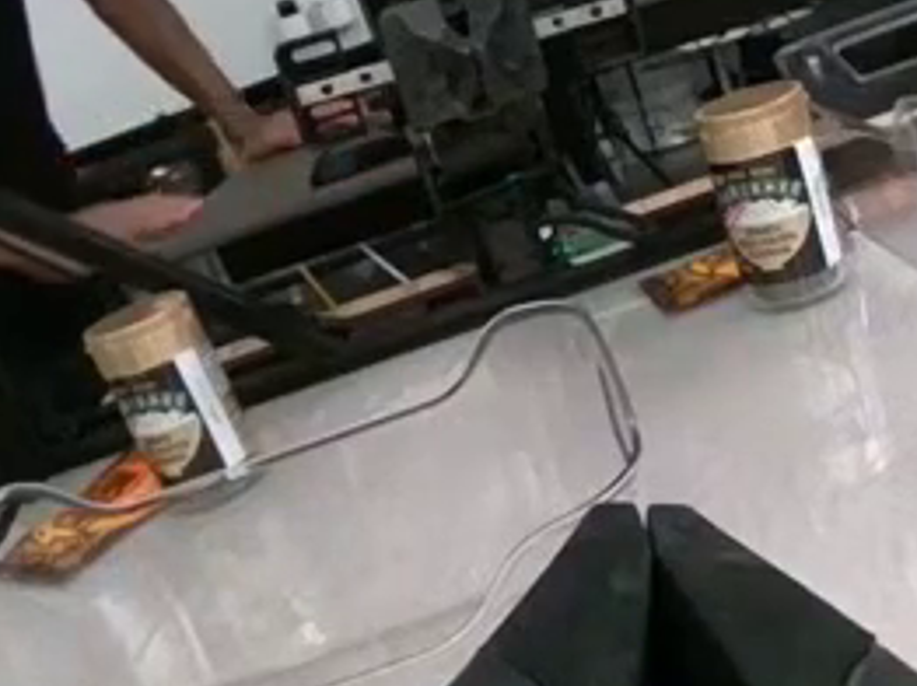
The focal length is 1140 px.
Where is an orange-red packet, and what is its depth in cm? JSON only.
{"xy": [78, 533], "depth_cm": 65.8}
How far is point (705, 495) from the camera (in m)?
0.477
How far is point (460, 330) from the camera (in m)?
0.788
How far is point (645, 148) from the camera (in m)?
0.970
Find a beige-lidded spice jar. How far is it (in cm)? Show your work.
Location: (754, 124)
Edges: (746, 93), (802, 302)
Span in pixels = √((802 - 746)² + (302 - 93)²) = 216 px
Actual span ≈ 11.7 cm
Distance = focal length × actual span / span in pixels = 1140 × 11.7 / 216 = 61.8 cm
